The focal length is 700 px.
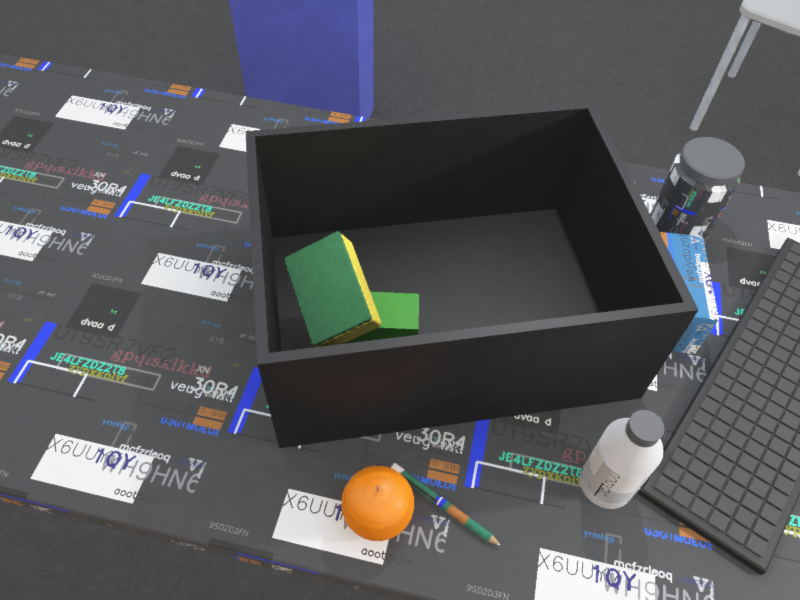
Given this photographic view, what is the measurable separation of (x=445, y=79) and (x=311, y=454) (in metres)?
2.102

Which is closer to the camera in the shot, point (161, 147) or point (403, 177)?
point (403, 177)

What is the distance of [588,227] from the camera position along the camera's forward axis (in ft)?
2.766

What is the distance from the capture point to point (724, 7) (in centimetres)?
291.4

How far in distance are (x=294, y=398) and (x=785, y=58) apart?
2805mm

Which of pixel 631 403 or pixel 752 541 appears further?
pixel 631 403

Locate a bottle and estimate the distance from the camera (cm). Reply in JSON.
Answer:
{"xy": [623, 459], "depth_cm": 62.6}

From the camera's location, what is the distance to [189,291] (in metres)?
0.845

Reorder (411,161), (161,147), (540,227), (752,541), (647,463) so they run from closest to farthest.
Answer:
(647,463) < (752,541) < (411,161) < (540,227) < (161,147)

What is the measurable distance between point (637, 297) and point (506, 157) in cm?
23.7

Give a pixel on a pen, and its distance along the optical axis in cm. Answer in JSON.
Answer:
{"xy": [446, 506], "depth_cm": 68.9}

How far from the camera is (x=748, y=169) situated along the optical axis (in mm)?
2333

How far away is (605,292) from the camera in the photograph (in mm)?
816

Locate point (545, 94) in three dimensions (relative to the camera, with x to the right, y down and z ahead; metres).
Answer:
(0.529, -0.747, 2.536)

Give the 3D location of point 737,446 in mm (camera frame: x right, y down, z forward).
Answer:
(352, 153, 728)

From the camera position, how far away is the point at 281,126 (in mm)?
1027

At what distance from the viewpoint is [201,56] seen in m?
2.609

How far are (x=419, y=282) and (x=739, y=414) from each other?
386 millimetres

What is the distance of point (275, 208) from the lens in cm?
85.4
